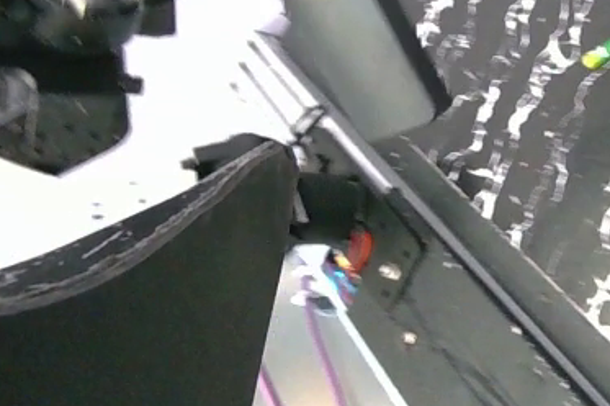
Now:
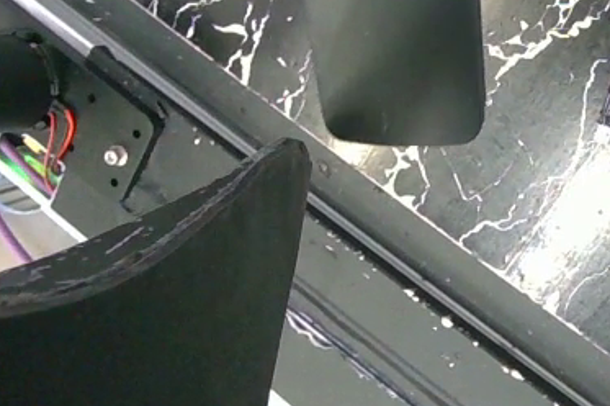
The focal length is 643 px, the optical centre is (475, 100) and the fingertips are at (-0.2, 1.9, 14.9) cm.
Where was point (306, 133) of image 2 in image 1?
[529, 264]
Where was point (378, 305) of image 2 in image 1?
out of view
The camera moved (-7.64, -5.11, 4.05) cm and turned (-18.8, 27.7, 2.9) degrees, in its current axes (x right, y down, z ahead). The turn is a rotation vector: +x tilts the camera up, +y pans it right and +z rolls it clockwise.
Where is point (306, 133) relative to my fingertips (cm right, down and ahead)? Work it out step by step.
In image 1: (529, 264)
Lens distortion: small
Corrected for the turn = (529, 264) rotated by (18.8, -27.7, -2.9) degrees = (207, 55)
Disparity in x = 207 - 306 = -99 px
Pixels from centre = 207 - 475 = -268 px
Depth = (focal length × move right - pixels from centre × move ahead) / disparity = (643 × (-7.64) - (-268) × 4.05) / (-99) = (-4912.52 - (-1085.4)) / (-99) = -3827.12 / (-99) = 38.7 cm
Right of the camera = (x - centre x) × depth / focal length = (306 - 475) × 38.7 / 643 = -10.2 cm
Down from the camera = (y - centre y) × depth / focal length = (133 - 100) × 38.7 / 643 = 2.0 cm
Offset = (right, down, depth) - fingertips = (-10.2, 2.0, 38.7) - (-0.2, 1.9, 14.9) = (-10.0, 0.1, 23.8) cm
Would closing now pinch that exact spot? no
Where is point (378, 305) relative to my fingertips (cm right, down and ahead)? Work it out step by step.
In image 1: out of view, so can't triangulate
Depth ≈ 38.8 cm
Right of the camera = (x - centre x) × depth / focal length = (378 - 475) × 38.8 / 643 = -5.9 cm
Down from the camera = (y - centre y) × depth / focal length = (305 - 100) × 38.8 / 643 = 12.4 cm
Offset = (right, down, depth) - fingertips = (-5.9, 12.4, 38.8) - (-0.2, 1.9, 14.9) = (-5.7, 10.5, 23.9) cm
Would closing now pinch that exact spot? no
